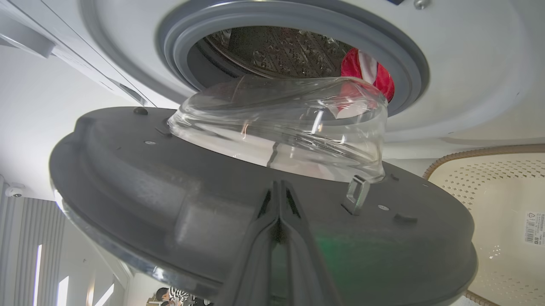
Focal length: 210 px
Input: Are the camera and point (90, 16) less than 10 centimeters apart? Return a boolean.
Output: False
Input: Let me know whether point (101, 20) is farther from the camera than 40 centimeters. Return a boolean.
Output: False
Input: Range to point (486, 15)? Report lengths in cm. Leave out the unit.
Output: 12.7
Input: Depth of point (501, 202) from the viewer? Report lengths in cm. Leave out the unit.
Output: 34.8
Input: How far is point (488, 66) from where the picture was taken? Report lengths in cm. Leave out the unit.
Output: 17.1
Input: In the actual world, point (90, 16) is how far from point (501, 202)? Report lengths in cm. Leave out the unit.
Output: 64.3
